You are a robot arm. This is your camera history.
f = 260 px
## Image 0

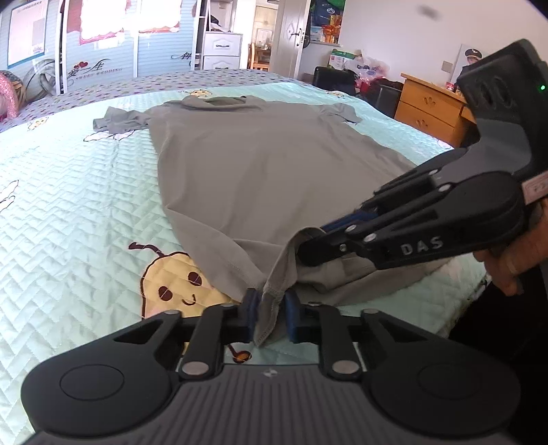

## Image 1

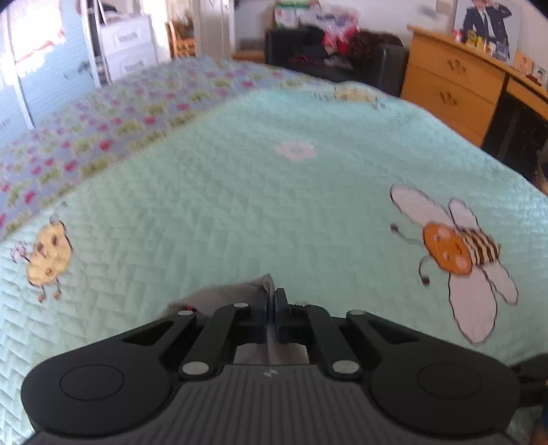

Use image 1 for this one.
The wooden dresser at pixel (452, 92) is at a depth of 0.708 metres.
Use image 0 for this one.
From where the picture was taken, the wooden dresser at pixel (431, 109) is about 1.126 metres away.
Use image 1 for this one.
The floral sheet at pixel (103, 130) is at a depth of 0.405 metres.
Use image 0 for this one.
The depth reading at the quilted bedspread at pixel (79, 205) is 0.236 metres.
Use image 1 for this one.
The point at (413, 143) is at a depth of 0.326 metres.
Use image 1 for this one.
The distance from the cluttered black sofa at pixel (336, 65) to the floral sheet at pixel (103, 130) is 1.183 metres.
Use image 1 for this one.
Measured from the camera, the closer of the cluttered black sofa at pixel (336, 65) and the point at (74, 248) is the point at (74, 248).
